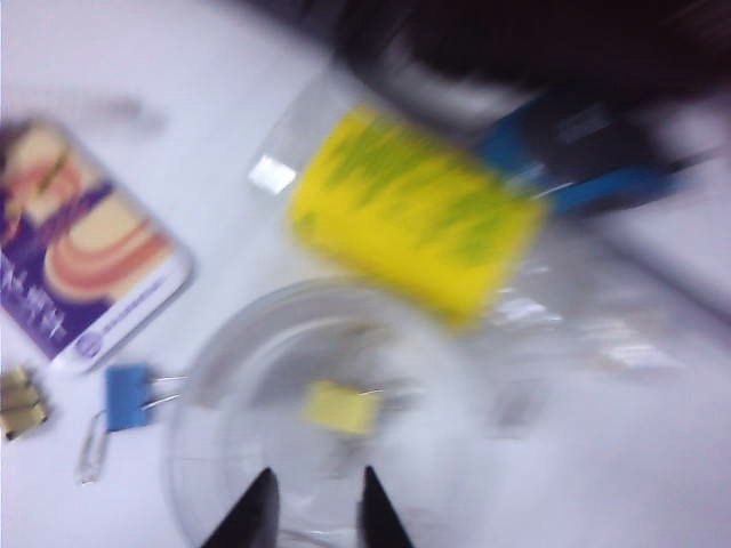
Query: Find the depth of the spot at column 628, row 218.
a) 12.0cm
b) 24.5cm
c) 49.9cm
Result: b)
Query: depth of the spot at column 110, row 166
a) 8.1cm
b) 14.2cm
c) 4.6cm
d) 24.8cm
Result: d)
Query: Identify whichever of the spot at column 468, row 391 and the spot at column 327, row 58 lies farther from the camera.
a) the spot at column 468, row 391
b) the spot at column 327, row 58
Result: b)
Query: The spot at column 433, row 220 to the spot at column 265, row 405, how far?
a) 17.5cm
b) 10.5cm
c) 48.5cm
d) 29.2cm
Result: b)
